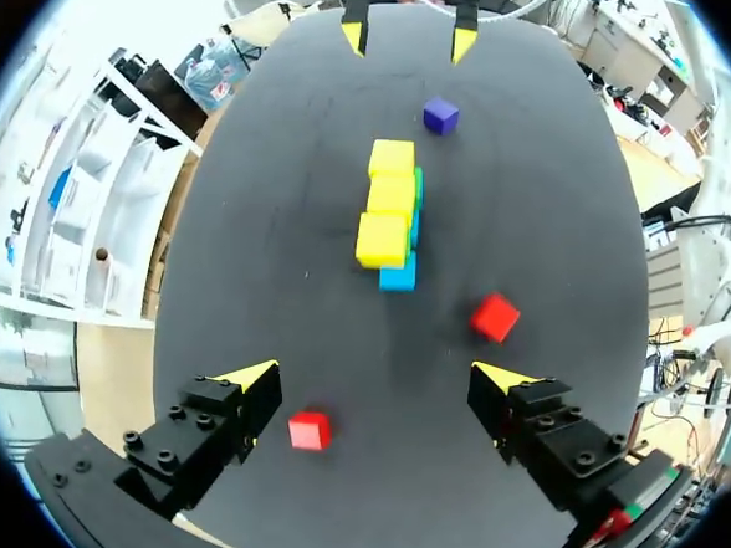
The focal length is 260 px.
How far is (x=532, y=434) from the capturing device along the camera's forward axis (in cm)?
5.0

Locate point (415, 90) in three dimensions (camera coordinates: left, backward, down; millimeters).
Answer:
(-69, -297, -259)

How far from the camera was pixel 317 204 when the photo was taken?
28.2 cm

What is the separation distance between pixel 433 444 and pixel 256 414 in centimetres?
20.5

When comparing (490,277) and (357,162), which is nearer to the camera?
(490,277)

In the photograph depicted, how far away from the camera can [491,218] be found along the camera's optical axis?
0.25m

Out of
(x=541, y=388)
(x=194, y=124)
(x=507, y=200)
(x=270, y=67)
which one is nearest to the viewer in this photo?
(x=541, y=388)

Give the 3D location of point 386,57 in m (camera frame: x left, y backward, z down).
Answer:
(-0.031, -0.324, -0.359)

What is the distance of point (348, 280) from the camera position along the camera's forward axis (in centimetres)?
25.9

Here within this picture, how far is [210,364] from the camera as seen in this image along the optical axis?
267 millimetres

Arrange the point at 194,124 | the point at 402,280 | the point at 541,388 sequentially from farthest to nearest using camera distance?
the point at 194,124 → the point at 402,280 → the point at 541,388

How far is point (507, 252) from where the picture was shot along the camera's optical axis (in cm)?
23.7

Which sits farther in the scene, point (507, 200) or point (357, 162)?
point (357, 162)

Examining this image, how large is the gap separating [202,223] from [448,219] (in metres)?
0.32

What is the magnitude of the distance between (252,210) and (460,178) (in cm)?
24.7

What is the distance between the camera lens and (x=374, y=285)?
254 mm

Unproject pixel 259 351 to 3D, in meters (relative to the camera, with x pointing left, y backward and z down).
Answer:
(0.116, -0.260, 0.084)

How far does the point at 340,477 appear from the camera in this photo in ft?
0.71

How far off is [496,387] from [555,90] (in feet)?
1.57

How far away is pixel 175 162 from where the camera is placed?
47.41 inches

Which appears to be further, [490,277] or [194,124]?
[194,124]

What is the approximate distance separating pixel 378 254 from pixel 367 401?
0.15m

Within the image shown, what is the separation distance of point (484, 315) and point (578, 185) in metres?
0.23
